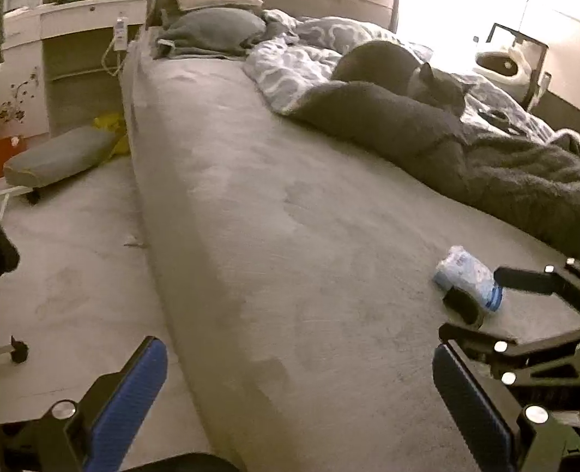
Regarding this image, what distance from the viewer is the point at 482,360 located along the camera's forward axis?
15.6 cm

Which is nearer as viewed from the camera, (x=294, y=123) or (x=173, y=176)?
(x=173, y=176)

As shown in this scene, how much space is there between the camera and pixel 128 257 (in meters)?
0.84

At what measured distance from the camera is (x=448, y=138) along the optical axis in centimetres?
43.9

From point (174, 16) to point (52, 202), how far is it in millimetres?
902

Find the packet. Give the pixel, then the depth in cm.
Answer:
(464, 273), 28.0 cm

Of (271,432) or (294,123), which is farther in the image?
(294,123)

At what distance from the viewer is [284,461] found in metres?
0.20

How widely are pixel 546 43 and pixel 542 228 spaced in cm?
208.5

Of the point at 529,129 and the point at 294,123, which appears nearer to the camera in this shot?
the point at 294,123

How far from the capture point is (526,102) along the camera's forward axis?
5.225 ft

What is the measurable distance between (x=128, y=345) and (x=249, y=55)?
81.6 centimetres

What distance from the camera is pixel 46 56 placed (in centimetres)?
106.1

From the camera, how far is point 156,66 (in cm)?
86.8

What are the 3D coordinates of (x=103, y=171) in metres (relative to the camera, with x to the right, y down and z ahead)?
(-0.721, -0.255, 1.139)

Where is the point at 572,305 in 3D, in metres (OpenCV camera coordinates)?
(0.197, 0.047, 0.168)

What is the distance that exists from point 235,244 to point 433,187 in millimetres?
296

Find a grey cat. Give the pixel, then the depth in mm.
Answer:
(399,71), 539 mm

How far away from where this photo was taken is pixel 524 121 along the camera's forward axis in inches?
41.30
